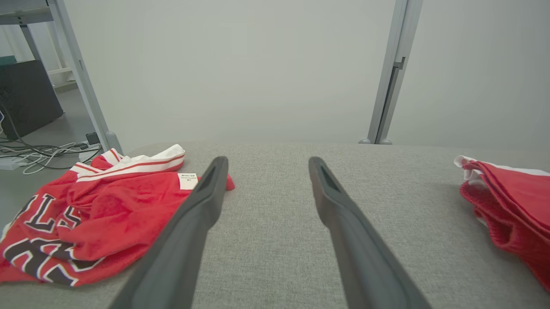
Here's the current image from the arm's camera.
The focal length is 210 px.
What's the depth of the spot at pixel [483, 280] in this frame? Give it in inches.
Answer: 7.0 in, roughly.
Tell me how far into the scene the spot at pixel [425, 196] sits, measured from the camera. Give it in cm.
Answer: That's 27.5 cm.
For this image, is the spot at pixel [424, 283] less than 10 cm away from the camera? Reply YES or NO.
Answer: NO
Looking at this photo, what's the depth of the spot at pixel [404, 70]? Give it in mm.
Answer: Around 610 mm.
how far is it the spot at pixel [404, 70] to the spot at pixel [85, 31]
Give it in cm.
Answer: It comes to 99.8 cm.
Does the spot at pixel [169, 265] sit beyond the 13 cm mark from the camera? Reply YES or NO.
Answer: NO
